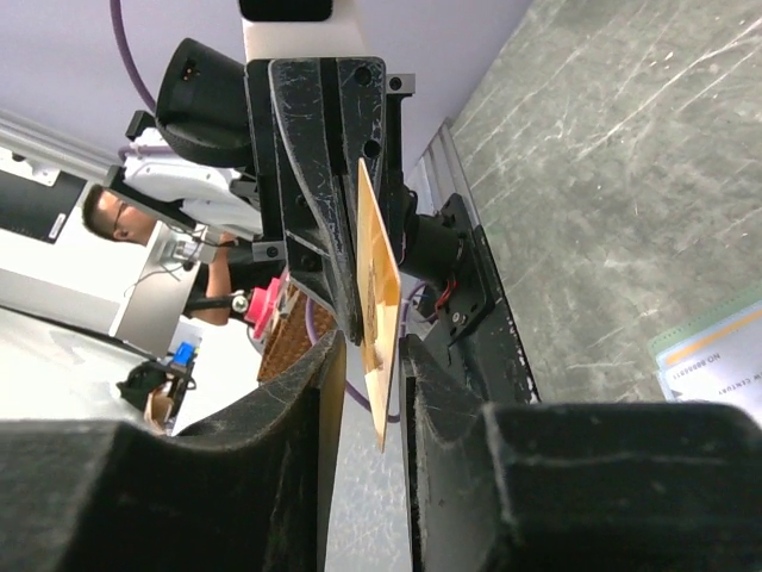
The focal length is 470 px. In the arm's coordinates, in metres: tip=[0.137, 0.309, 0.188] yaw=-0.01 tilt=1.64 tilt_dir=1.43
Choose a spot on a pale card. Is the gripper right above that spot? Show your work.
Pale card: pixel (718, 367)
Spot straight below the gripper: (380, 335)
Offset right in the picture ≈ 0.021 m
Offset up in the picture ≈ 0.035 m (measured in the arm's xy plane; from this camera angle, the point appears below the landing spot)
Picture right, in the arm's axes = (cos(yaw), sin(yaw)) = (cos(-0.01), sin(-0.01)) = (1.000, -0.010)
Picture up, in the arm's axes = (-sin(yaw), cos(yaw)) = (0.010, 1.000)
Move = offset right × picture right + offset up × picture up = 0.021 × (1.000, -0.010) + 0.035 × (0.010, 1.000) = (0.021, 0.035) m
Goal = tip + move = (0.137, 0.309) + (0.021, 0.035) = (0.158, 0.344) m
Length of the move = √(0.021² + 0.035²) = 0.041 m
Lined up (within 0.02 m)? 0.041 ≥ 0.02, so no
